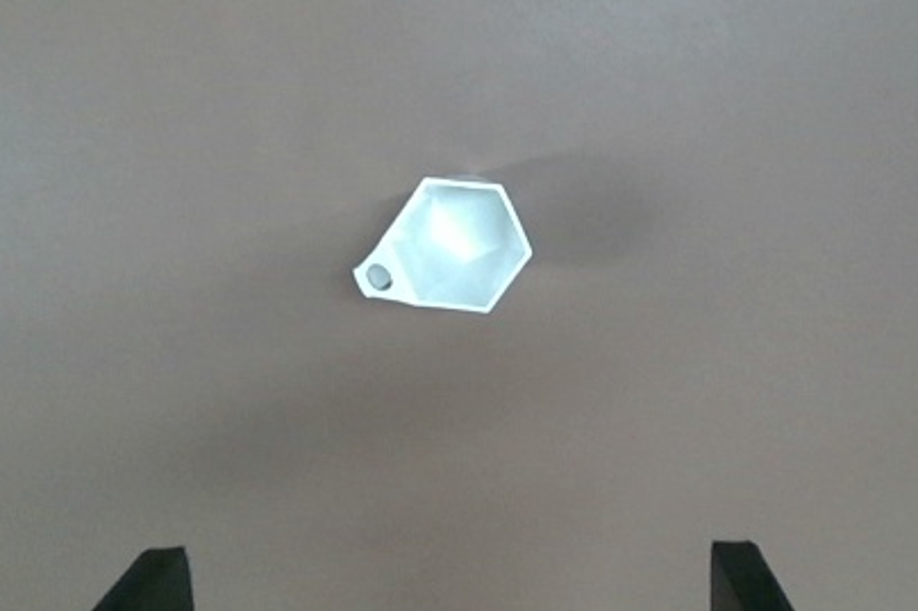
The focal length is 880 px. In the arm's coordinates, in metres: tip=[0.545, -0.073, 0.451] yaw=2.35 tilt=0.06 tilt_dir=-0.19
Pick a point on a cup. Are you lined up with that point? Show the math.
Cup: at (453, 248)
Going straight down, the gripper lands at: (522, 229)
Gap right in the image: about -0.048 m
Gap up in the image: about -0.013 m
Image right, in the arm's axes = (cos(yaw), sin(yaw)) = (cos(2.35), sin(2.35)) = (-0.703, 0.711)
Image up, in the arm's axes = (-sin(yaw), cos(yaw)) = (-0.711, -0.703)
Move = gap right * image right + gap up * image up = -0.048 * (-0.703, 0.711) + (-0.013) * (-0.711, -0.703) = (0.043, -0.025) m
New position = tip + move = (0.545, -0.073) + (0.043, -0.025) = (0.588, -0.098) m
Length of the move = sqrt(0.043^2 + (-0.025)^2) = 0.050 m
Lined up (within 0.02 m)? 0.050 >= 0.02, so no
